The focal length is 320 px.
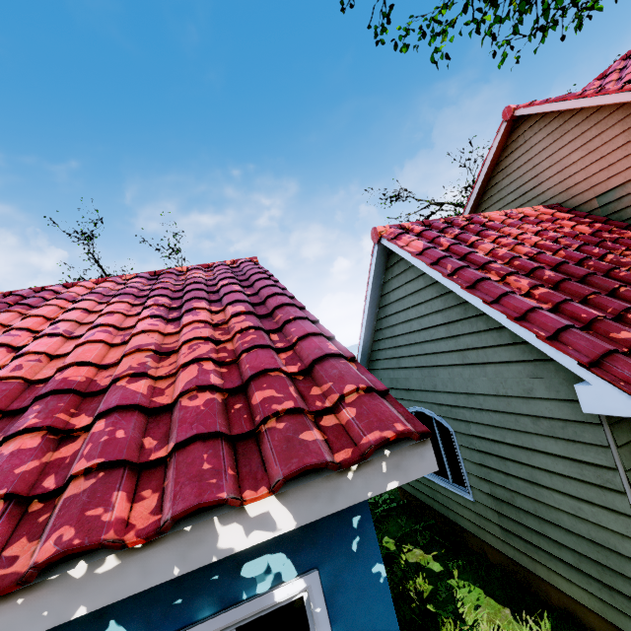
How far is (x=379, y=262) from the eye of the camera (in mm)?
7023

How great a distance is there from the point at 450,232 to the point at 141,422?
623cm

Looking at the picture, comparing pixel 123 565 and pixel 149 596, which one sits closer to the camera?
pixel 123 565

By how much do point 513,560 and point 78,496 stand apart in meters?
6.54

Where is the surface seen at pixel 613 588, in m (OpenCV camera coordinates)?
(3.54, 3.24, 3.75)

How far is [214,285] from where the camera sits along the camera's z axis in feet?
18.2

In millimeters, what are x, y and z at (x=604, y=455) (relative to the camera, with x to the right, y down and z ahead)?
(3255, 1569, 3549)

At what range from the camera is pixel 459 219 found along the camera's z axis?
7.12 m

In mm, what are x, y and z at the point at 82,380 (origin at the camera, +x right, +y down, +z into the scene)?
(-2050, 568, 2773)

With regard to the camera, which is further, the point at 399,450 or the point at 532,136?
the point at 532,136

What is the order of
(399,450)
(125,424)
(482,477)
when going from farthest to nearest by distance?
(482,477) > (125,424) > (399,450)

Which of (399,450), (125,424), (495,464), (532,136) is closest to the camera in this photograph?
(399,450)

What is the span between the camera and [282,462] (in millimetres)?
1753

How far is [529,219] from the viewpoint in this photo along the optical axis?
23.1ft

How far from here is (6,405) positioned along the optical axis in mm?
2549

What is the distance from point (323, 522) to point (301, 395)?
937 millimetres

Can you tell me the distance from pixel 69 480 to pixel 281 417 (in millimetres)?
1239

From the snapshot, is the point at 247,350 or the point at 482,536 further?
the point at 482,536

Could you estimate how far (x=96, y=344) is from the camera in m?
3.42

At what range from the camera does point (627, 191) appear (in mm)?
6785

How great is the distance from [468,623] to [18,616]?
5953 millimetres

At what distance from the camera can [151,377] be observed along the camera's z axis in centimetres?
280

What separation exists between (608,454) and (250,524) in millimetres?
4071
